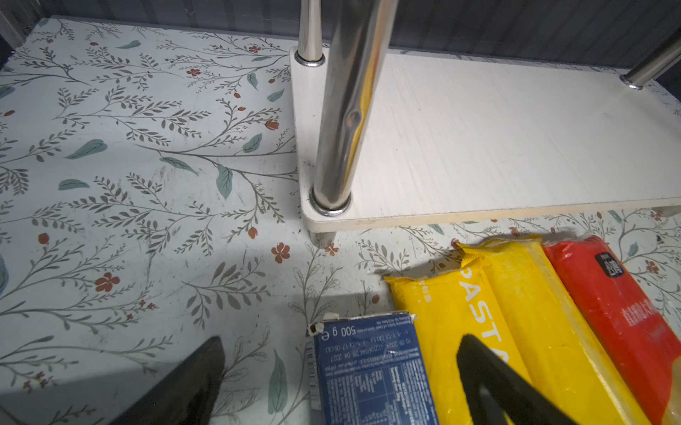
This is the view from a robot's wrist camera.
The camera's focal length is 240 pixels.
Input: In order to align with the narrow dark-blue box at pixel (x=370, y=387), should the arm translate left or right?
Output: right
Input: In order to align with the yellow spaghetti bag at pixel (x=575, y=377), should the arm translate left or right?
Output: right
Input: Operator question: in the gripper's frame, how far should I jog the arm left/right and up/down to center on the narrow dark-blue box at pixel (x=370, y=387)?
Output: 1.8 centimetres to the right / 6.6 centimetres down
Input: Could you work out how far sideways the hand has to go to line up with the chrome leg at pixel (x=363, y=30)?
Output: 0.7 centimetres to the right
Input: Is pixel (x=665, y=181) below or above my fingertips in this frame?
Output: above
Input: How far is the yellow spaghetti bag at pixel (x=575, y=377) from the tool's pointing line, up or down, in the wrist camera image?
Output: 8.9 centimetres down
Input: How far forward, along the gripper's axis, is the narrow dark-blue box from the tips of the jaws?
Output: 2.2 centimetres
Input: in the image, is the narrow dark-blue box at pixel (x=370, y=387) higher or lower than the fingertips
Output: lower
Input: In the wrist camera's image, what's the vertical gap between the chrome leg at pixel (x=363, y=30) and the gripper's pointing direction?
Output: 10.2 centimetres up
